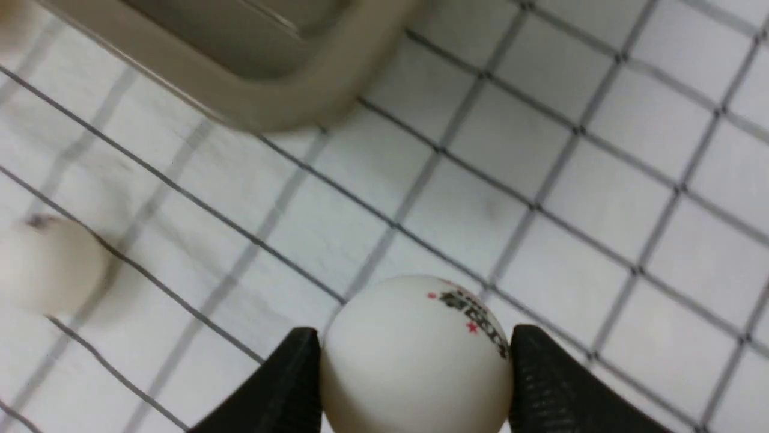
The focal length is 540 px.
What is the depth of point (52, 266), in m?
0.238
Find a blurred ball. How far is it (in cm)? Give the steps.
Location: (48, 265)
Opposite edges: (57, 216), (57, 316)
Size in the image = 316 - 216 = 100 px
Actual size ≈ 4.4 cm
Depth = focal length × actual size / size in the image = 540 × 4.4 / 100 = 23.8 cm
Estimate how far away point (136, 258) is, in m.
0.252
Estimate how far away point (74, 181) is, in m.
0.258
